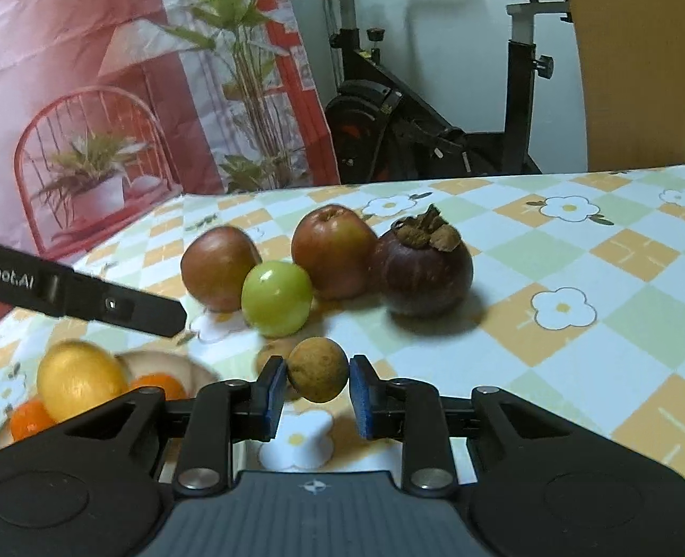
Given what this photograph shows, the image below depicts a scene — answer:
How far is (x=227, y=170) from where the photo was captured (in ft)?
3.309

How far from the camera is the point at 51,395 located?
162mm

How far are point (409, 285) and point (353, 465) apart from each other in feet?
0.303

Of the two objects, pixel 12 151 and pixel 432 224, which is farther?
pixel 12 151

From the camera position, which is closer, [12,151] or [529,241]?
[529,241]

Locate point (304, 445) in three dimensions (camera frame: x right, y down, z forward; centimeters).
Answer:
(-1.6, 7.5, 16.7)

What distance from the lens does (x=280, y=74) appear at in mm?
1015

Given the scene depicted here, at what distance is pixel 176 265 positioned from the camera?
0.389 metres

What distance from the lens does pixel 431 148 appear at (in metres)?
0.810

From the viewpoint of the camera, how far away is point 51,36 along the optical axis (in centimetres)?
60.4

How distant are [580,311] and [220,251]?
0.225 metres

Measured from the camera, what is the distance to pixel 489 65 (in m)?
1.012

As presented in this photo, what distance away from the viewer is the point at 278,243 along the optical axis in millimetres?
370

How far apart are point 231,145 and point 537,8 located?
0.831 meters

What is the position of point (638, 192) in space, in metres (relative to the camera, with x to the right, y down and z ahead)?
(0.278, -0.078, 0.288)

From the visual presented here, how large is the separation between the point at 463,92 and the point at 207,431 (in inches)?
51.10
